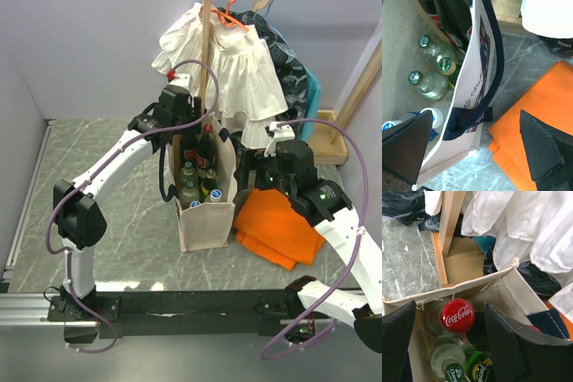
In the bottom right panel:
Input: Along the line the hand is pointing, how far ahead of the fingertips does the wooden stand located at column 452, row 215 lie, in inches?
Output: 6.3
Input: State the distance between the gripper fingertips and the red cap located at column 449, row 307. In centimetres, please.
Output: 3.1
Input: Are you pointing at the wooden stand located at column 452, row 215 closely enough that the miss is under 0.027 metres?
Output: Yes.
